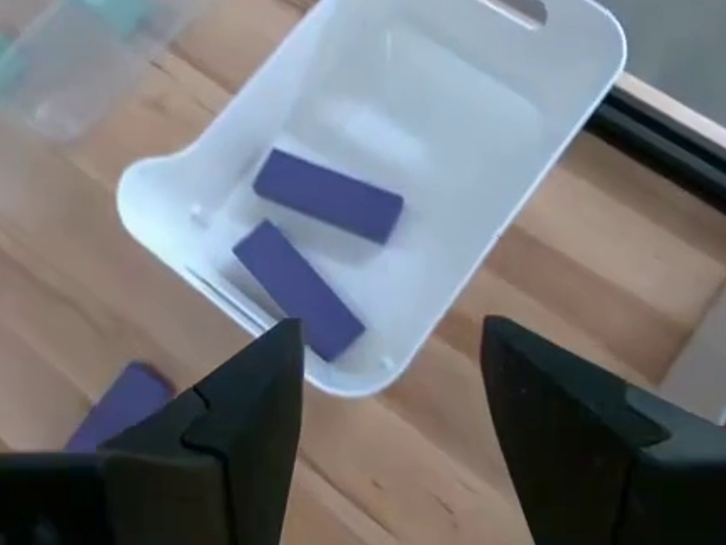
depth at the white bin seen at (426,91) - 0.308 metres
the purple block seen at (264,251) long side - 0.075 metres
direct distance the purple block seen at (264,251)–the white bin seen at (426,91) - 0.129 metres
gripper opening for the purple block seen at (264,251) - 0.025 metres
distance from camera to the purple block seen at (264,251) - 0.276 metres
